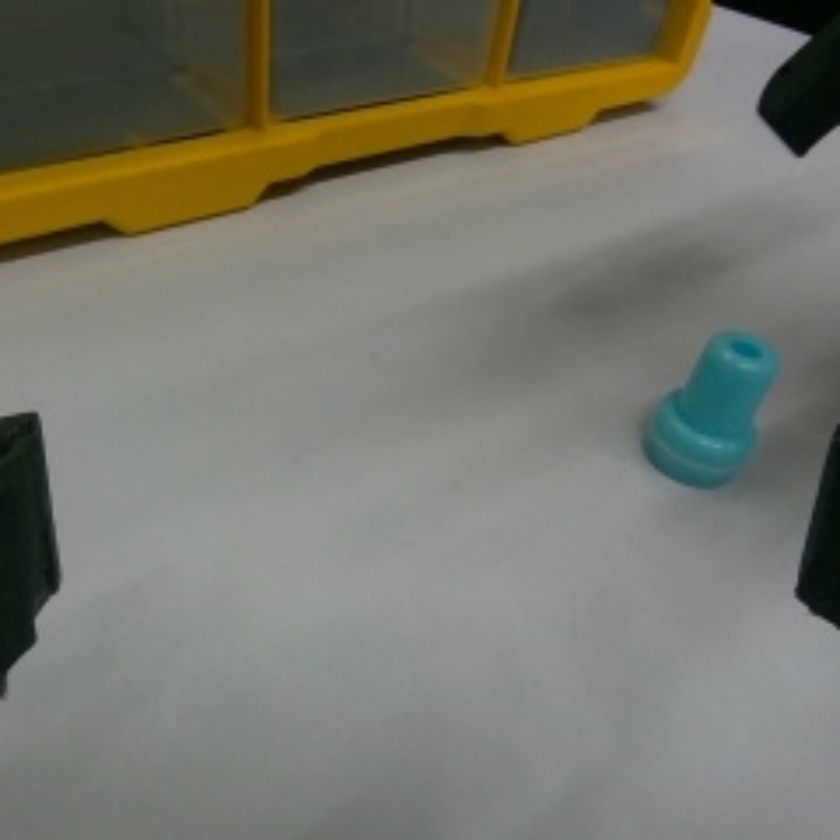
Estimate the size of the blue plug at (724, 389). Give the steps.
Physical size ≈ 4.0 cm
Edge pixels: (680, 478), (750, 337)
Size in pixels = √((750 − 680)² + (478 − 337)²) = 157 px
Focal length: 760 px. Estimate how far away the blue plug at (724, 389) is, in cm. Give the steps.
Distance from the camera = focal length × physical size ÷ size in pixels = 760 × 4.0 ÷ 157 = 19.4 cm
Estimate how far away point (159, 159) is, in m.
0.26
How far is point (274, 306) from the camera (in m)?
0.25
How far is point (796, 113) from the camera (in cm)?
20.5
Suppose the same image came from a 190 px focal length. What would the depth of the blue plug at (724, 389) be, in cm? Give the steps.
Distance from the camera = focal length × physical size ÷ size in pixels = 190 × 4.0 ÷ 157 = 4.8 cm
